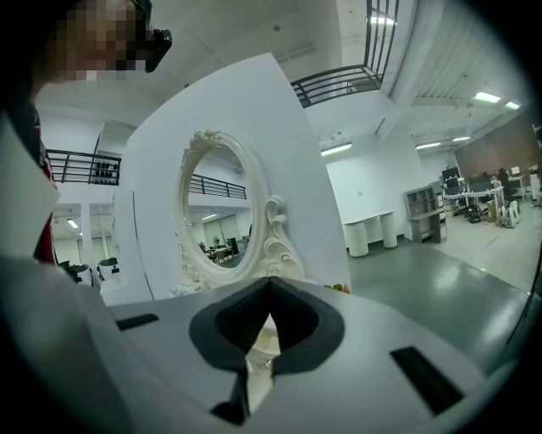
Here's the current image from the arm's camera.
**Question:** Measure the straight-line distance from the surface at (329, 130) to the surface at (355, 209).
**Answer:** 74.6 in

**Question:** Measure the straight-line distance from the surface at (190, 253) to the surface at (281, 203).
**Answer:** 21.1 in

**Question:** Measure the straight-line distance from the surface at (298, 201) to the surface at (191, 134).
**Answer:** 27.0 in

